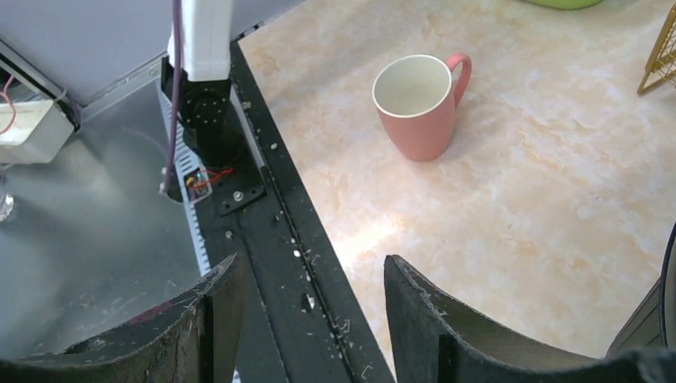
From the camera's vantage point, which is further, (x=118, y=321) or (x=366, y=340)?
(x=118, y=321)

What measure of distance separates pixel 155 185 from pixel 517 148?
0.498m

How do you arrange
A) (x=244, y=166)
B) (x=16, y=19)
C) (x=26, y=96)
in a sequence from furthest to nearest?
1. (x=26, y=96)
2. (x=16, y=19)
3. (x=244, y=166)

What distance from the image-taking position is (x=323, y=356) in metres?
0.438

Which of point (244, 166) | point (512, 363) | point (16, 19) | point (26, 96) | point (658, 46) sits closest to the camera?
point (512, 363)

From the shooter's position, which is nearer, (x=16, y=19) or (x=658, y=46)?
(x=658, y=46)

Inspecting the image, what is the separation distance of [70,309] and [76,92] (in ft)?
1.364

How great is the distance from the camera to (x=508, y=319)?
404mm

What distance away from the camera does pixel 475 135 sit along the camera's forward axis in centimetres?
50.9

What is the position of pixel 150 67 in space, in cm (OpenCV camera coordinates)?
(-34.4, -22.7, 77.6)

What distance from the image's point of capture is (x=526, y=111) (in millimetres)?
503

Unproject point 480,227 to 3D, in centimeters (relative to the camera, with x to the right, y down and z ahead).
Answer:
(15.0, 3.9, 45.5)

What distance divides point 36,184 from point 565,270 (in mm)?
813

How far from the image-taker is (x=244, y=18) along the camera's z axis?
79.1 cm

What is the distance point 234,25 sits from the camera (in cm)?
79.0

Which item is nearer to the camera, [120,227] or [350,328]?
[350,328]

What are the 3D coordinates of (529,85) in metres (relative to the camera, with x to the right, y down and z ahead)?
(0.228, -0.126, 0.518)

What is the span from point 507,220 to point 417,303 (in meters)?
0.383

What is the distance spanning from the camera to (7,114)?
0.746m

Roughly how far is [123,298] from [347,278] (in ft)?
1.006

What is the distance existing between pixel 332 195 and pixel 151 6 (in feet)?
1.592

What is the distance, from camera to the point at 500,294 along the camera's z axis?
0.416 meters

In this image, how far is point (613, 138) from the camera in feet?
1.496
